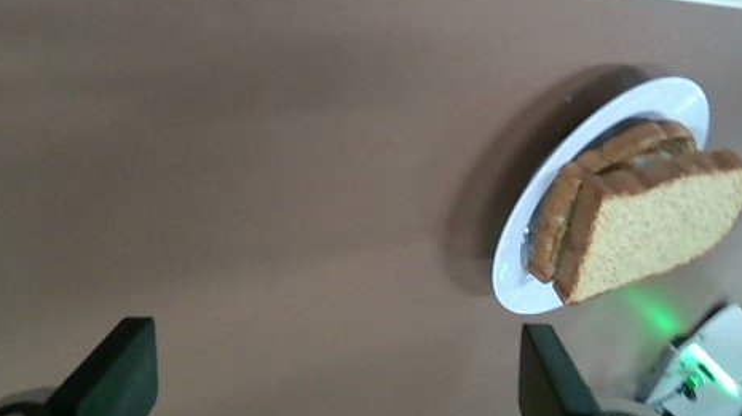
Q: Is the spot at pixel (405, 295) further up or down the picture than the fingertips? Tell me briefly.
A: The spot at pixel (405, 295) is further up in the picture.
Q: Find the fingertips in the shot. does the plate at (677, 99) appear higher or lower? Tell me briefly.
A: The plate at (677, 99) is higher in the shot.
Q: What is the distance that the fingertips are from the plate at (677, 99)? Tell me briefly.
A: Roughly 370 millimetres.
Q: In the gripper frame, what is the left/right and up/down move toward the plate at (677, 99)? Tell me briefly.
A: Go 226 millimetres to the right and 55 millimetres up.
